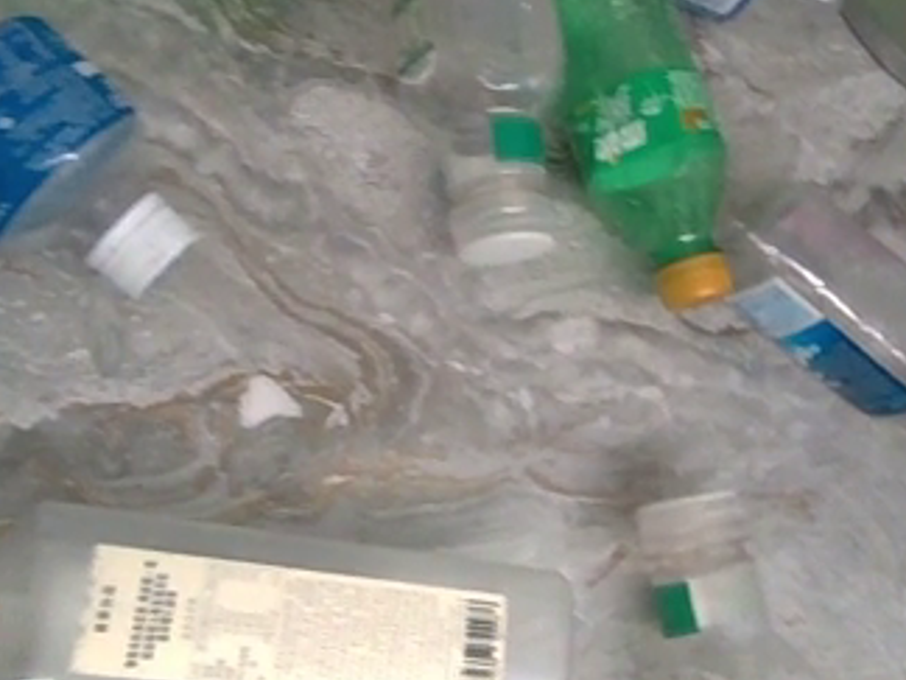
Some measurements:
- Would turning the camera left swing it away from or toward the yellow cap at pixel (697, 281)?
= away from
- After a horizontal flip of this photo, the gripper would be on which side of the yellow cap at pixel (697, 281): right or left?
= right
